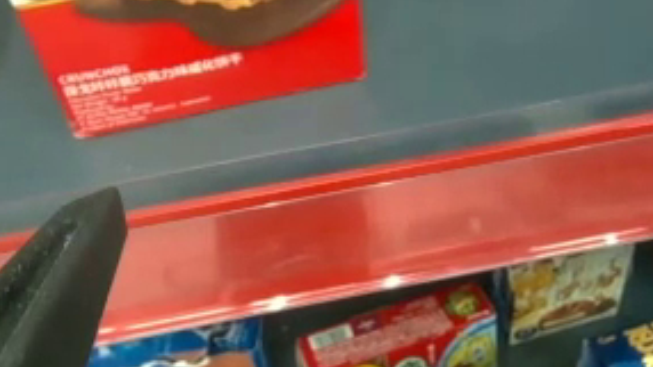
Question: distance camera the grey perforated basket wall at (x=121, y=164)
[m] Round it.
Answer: The camera can't see the grey perforated basket wall from here.

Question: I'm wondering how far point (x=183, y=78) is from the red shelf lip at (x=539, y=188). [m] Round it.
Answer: 0.12 metres

